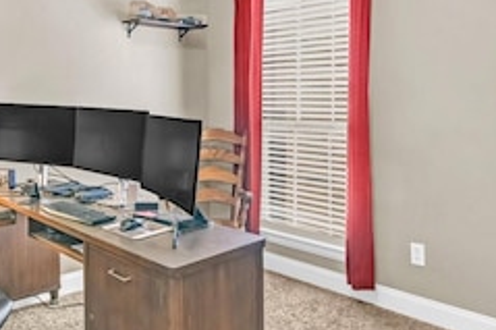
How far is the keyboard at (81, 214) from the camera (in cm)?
245.4
